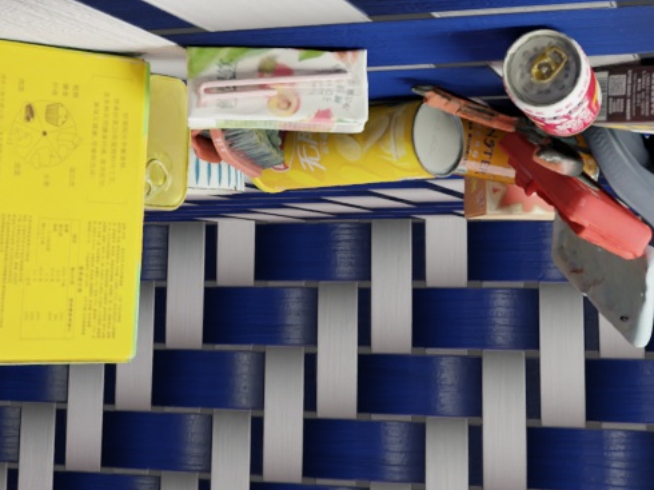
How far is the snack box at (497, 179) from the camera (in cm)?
118.4
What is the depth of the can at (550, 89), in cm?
80.5
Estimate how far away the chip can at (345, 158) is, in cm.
110.6
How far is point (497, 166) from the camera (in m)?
1.084
